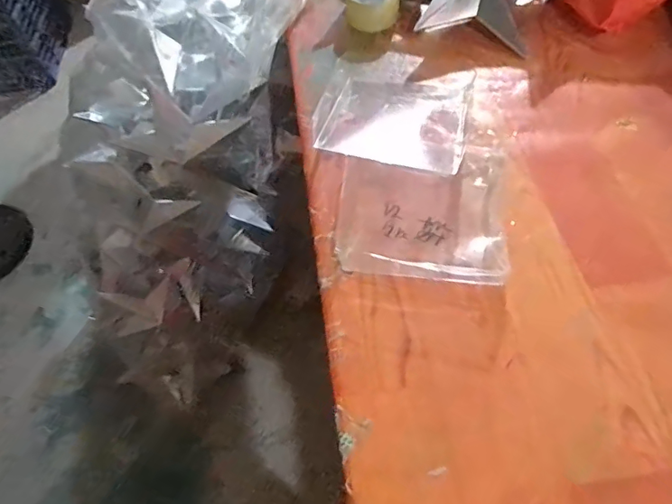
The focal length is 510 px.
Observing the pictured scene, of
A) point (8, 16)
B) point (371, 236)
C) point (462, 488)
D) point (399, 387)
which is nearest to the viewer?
point (462, 488)

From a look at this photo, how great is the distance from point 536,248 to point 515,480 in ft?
0.768

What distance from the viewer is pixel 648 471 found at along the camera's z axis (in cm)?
41.2

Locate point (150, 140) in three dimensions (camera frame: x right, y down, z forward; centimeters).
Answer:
(-31.6, -19.0, 86.3)

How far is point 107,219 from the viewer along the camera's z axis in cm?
100.6

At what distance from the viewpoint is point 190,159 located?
32.29 inches

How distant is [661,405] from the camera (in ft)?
1.439

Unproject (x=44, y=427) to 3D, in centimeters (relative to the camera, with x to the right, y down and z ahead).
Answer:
(-74.0, 44.6, 128.7)

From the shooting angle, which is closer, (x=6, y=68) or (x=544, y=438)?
(x=544, y=438)

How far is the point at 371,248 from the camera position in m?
0.548

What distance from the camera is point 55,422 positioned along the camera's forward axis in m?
1.287

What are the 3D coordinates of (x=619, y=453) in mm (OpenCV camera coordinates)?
(234, 167, 418)

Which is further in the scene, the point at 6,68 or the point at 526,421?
the point at 6,68

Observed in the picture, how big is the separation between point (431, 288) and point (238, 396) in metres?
0.845

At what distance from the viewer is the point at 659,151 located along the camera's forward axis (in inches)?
23.36

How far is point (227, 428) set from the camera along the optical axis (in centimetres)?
121.8

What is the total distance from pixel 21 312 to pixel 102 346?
0.393 metres

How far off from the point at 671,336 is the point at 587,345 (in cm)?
7.8

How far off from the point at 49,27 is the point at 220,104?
1729 millimetres

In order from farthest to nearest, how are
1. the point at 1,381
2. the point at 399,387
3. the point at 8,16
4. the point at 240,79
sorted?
1. the point at 8,16
2. the point at 1,381
3. the point at 240,79
4. the point at 399,387

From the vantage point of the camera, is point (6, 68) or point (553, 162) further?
point (6, 68)

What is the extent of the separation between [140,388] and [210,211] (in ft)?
1.797

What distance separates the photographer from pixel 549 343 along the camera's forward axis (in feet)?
1.560
